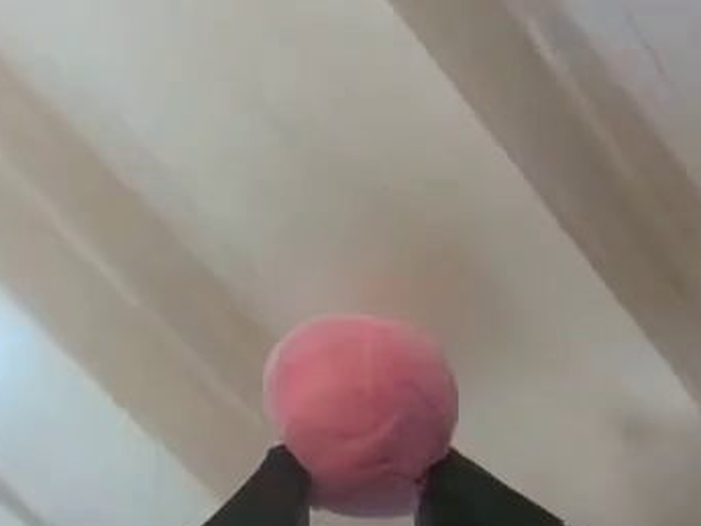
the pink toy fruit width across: 1.1 inches
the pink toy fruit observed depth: 3.7 inches
